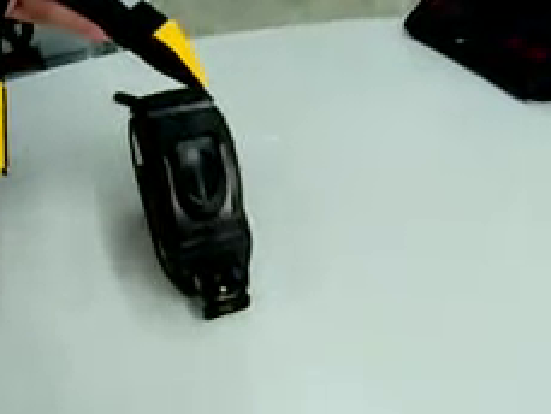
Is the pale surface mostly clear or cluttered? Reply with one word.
Clear
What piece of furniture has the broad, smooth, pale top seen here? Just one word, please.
Table
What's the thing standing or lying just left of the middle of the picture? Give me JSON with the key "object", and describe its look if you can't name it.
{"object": "black device with a rounded raised panel"}
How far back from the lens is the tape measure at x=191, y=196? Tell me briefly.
Maybe 22.6 centimeters.
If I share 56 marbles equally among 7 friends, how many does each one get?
8 marbles each
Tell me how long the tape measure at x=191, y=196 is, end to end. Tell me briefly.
Roughly 10.9 centimeters at its longest.
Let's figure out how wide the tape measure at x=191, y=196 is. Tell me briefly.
About 4.8 centimeters.
